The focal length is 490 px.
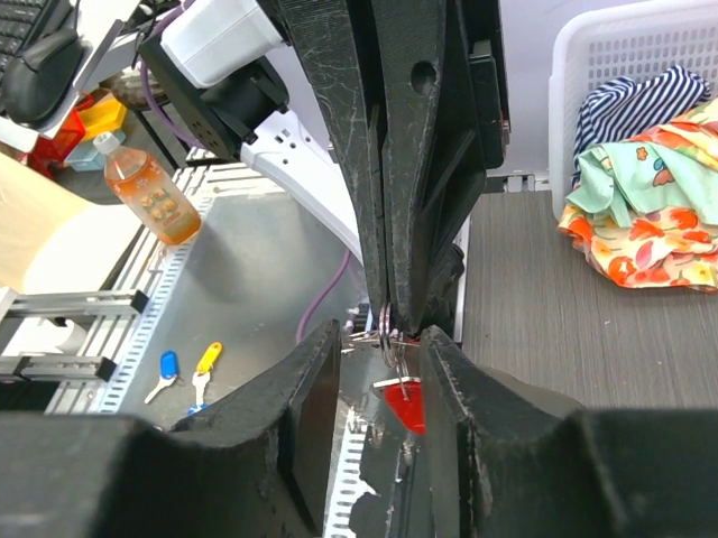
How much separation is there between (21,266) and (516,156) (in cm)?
155.8

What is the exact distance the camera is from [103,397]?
70.2 centimetres

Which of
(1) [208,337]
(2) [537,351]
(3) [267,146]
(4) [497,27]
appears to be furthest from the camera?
(1) [208,337]

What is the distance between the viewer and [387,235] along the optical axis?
0.516 feet

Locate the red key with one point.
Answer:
[403, 404]

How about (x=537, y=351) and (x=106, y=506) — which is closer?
(x=106, y=506)

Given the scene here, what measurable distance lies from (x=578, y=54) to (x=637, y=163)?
0.15 metres

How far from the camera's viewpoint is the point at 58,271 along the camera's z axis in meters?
1.53

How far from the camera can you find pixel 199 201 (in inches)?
35.91

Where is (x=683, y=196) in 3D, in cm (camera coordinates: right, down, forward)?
(39.6, -8.8, 56.4)

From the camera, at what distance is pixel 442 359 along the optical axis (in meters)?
0.11

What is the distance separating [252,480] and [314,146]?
1.546 feet

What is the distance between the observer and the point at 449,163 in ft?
0.57

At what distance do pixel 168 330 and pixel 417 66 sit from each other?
0.69m

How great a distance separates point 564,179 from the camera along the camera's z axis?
606 millimetres

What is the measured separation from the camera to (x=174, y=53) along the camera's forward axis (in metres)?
0.42

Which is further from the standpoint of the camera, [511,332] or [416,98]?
[511,332]

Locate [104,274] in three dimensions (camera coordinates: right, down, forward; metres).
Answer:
(-0.728, 0.015, 1.435)
